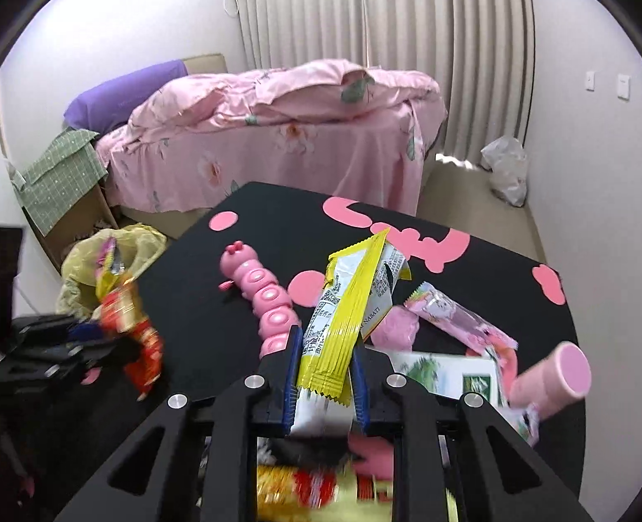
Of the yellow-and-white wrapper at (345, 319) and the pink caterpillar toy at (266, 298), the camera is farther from the pink caterpillar toy.
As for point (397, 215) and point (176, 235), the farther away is point (176, 235).
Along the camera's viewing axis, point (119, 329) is 5 inches out.
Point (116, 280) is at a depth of 10 inches.
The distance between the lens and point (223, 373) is 7 inches.
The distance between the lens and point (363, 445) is 6 inches.
